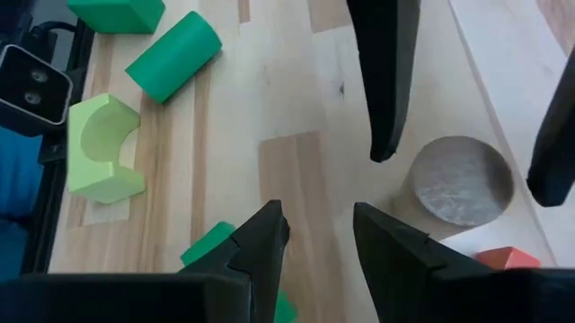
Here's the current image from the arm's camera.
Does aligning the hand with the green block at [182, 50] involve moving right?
No
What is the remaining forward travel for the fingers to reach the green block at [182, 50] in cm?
Roughly 10.6 centimeters
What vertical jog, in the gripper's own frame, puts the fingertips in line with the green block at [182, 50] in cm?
Up 5.8 centimeters
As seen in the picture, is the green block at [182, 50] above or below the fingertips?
Above
